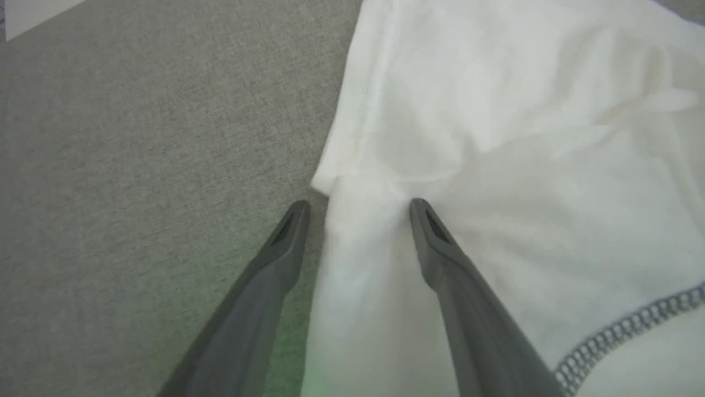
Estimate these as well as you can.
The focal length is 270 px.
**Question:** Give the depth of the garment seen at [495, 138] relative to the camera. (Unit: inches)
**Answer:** 4.5 inches

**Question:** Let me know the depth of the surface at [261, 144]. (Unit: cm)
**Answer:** 11.6 centimeters

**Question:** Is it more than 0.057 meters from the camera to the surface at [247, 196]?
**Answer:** Yes

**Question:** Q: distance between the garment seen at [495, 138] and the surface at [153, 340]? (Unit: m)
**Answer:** 0.161 meters

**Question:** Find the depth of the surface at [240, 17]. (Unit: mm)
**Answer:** 131 millimeters

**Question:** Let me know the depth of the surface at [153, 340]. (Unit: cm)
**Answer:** 10.4 centimeters

